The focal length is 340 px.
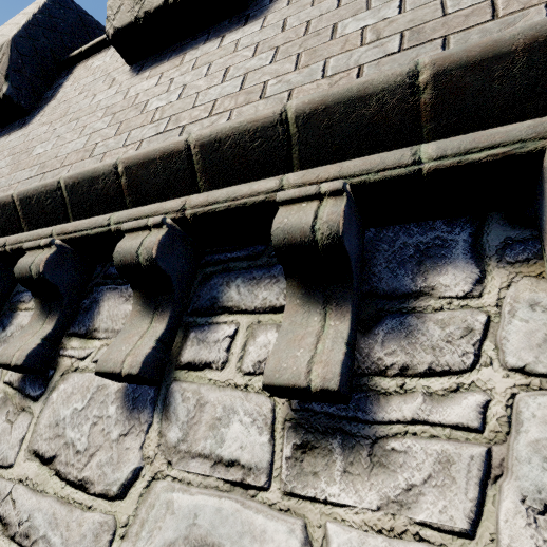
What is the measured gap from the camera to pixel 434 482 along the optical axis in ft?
3.32

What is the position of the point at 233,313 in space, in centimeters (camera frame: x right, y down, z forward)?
(-20, 21, 176)

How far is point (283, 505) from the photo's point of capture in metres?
1.18

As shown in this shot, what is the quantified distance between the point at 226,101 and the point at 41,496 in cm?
238

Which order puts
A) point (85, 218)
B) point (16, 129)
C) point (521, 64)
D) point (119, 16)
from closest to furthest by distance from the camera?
point (521, 64), point (85, 218), point (119, 16), point (16, 129)

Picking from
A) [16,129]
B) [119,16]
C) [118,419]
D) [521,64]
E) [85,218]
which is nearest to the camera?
[521,64]

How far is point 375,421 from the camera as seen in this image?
46.5 inches

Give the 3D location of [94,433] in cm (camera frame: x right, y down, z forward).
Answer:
(-93, 84, 177)

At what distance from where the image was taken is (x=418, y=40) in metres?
1.59

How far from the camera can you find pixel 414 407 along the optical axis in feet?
3.77

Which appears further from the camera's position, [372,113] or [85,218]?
[85,218]

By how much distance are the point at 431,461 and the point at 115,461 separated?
56.2 inches

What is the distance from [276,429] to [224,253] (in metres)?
1.06

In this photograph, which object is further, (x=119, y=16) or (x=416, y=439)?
(x=119, y=16)

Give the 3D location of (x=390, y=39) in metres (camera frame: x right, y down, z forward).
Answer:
(0.58, -1.14, 1.70)

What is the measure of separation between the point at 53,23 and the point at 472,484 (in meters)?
6.15

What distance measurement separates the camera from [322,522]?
1096 mm

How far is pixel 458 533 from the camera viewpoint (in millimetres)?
921

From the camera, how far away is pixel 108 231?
7.23 feet

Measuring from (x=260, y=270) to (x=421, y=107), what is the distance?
105 cm

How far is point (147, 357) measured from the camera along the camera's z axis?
5.52ft

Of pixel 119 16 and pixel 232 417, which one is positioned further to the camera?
pixel 119 16

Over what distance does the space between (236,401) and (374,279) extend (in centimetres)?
82
